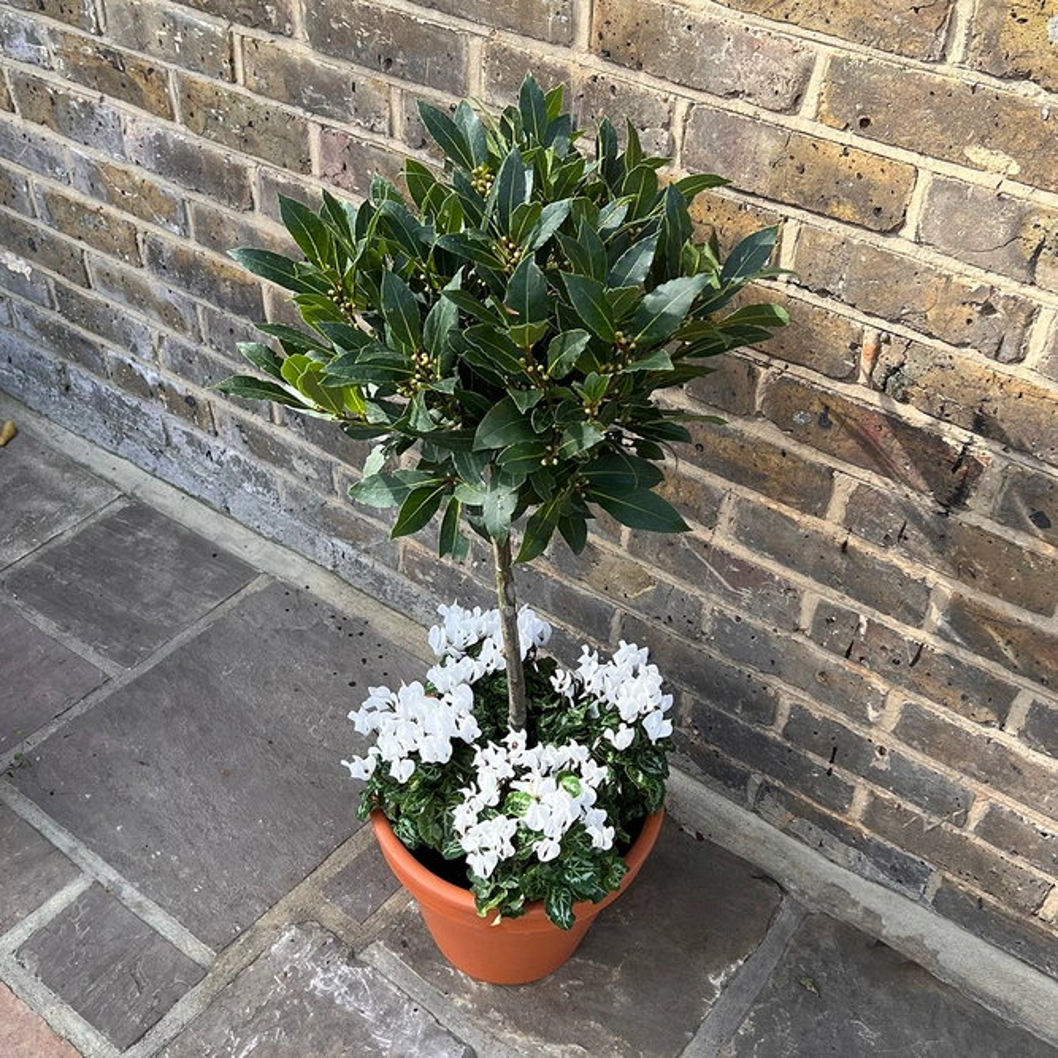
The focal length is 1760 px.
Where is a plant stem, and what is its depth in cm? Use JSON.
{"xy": [509, 635], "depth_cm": 166.1}
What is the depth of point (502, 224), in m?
1.388
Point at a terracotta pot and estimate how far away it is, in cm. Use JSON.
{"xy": [511, 936], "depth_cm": 170.6}
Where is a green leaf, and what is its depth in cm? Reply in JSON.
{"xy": [638, 508], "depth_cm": 148.7}
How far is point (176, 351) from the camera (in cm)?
230.3
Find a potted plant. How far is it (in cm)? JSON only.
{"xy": [505, 444], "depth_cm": 140.1}
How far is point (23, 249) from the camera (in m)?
2.430
